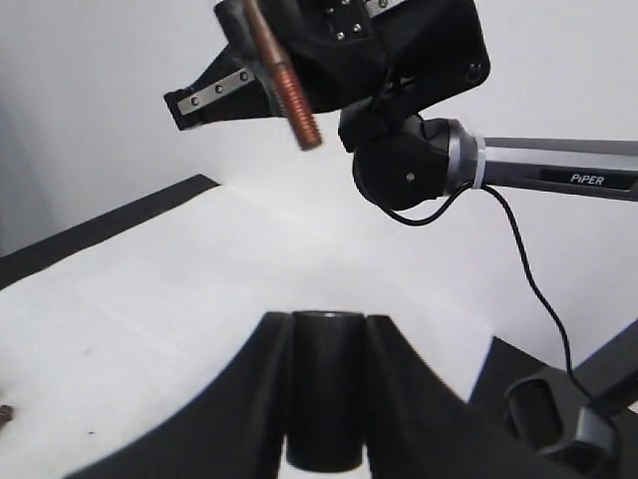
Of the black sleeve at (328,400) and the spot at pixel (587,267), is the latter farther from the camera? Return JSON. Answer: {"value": true}
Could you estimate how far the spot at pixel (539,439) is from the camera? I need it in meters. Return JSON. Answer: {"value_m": 0.468}
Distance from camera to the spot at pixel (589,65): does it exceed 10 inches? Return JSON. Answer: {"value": true}
